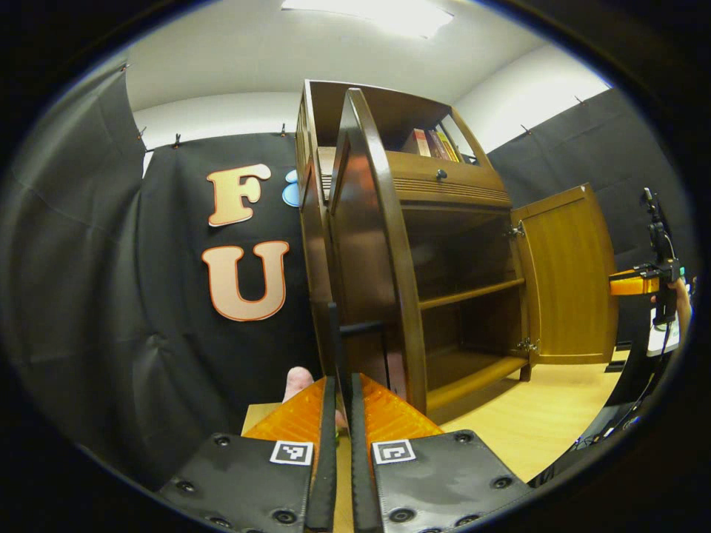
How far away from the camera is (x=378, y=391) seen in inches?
4.05

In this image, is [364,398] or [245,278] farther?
[245,278]

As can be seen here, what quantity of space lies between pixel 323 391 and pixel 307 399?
0.011 meters

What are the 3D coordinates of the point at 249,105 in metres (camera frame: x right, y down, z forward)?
(-0.631, -1.151, 1.037)

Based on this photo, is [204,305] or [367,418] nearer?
[367,418]

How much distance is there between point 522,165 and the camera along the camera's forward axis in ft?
3.613

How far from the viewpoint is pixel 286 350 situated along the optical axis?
2.551 ft

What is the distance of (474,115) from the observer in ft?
4.878

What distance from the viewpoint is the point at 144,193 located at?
622 millimetres

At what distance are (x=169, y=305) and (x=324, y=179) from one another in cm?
70.3

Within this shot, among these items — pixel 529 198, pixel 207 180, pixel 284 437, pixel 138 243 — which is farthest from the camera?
pixel 529 198

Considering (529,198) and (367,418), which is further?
(529,198)

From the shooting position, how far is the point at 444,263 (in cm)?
90.8

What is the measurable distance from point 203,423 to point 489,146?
253.7 centimetres

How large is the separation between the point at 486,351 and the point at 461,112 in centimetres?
223.9

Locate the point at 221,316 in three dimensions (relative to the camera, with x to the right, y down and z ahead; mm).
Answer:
(-470, 199, 719)

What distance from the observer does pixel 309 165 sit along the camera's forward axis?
1.512 ft

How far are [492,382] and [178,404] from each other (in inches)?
38.61

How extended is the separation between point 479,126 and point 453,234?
5.046ft

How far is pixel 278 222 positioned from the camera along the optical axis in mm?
829

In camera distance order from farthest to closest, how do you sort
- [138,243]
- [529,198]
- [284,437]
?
[529,198], [138,243], [284,437]

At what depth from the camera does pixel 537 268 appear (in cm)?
51.8

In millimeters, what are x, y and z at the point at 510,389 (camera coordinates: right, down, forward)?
(488, 424, 517)
